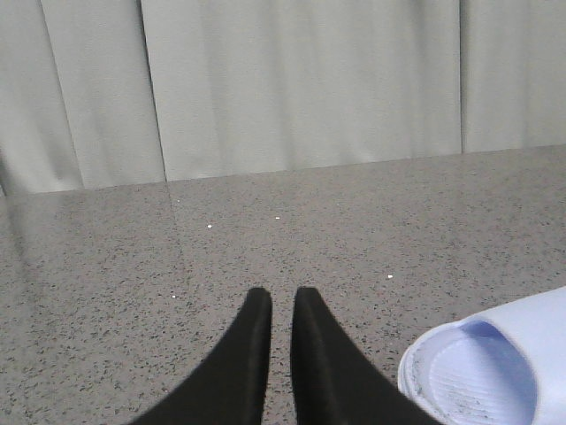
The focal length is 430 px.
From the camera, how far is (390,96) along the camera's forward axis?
24.27 inches

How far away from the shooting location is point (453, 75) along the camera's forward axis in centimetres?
60.8

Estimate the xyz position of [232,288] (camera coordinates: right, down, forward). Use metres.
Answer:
(-0.039, 0.072, 0.336)

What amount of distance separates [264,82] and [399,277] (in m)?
0.367

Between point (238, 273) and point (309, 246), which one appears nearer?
point (238, 273)

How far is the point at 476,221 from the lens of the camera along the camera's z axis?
412 millimetres

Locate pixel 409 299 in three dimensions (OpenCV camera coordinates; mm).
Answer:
(87, 72, 301)

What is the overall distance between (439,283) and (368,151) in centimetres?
35.1

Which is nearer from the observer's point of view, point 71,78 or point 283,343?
point 283,343

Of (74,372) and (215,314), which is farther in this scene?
(215,314)

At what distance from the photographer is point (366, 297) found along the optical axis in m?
0.308

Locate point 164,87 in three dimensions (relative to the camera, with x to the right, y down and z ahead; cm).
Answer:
(-16.0, -14.4, 58.7)

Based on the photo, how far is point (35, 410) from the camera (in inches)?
9.29

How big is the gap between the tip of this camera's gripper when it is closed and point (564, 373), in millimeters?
134

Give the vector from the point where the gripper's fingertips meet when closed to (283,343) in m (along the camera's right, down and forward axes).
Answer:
(0.000, 0.058, 0.153)

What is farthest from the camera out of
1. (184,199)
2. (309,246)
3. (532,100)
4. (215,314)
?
(532,100)

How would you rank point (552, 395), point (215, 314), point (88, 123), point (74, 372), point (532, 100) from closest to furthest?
1. point (552, 395)
2. point (74, 372)
3. point (215, 314)
4. point (88, 123)
5. point (532, 100)

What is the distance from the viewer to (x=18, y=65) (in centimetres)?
57.6

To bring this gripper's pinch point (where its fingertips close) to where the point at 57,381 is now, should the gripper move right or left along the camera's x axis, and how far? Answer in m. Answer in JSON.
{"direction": "left", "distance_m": 0.131}

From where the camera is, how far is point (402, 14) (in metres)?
0.588

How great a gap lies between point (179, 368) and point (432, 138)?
1.666 feet

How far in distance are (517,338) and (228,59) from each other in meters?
0.492

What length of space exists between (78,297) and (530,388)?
12.18 inches

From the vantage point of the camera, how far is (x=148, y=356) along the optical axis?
10.65 inches

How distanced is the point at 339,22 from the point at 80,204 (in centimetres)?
41.5

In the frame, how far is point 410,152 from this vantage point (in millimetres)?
643

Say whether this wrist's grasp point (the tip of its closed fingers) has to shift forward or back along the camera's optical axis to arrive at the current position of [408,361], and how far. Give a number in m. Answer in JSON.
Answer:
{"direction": "forward", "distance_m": 0.092}
